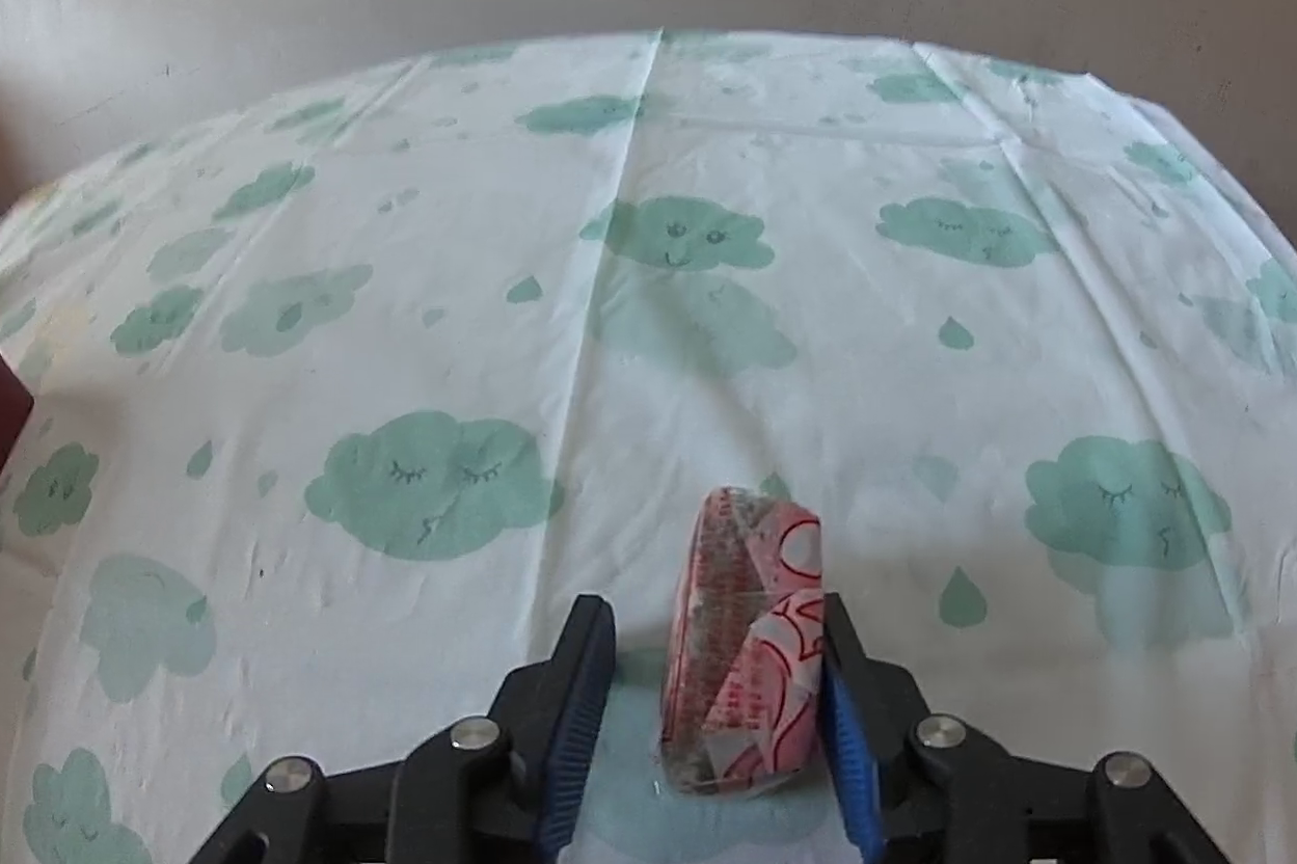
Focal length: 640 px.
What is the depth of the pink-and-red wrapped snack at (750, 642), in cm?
10.1
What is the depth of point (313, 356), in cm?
18.3
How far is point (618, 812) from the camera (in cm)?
10.6
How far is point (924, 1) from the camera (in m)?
0.821
